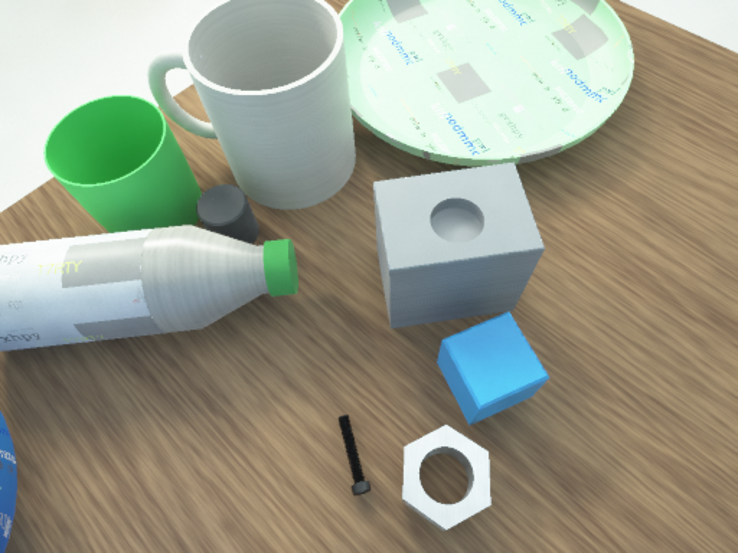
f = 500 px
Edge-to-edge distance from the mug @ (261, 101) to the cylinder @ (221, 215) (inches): 0.4
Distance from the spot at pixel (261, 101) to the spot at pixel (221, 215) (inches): 2.8
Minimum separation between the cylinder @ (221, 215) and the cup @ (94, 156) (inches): 0.5
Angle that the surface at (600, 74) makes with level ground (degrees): 25
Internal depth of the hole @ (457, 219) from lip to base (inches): 0.3
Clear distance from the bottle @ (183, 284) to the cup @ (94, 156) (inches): 0.4
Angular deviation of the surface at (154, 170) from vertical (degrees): 0
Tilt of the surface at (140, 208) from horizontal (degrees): 89
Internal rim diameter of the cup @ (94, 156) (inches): 2.5
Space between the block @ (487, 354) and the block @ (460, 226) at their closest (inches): 0.6
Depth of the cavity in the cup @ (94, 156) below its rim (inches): 2.5
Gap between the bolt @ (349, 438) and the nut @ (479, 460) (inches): 0.6
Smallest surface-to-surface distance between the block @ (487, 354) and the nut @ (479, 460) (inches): 0.4
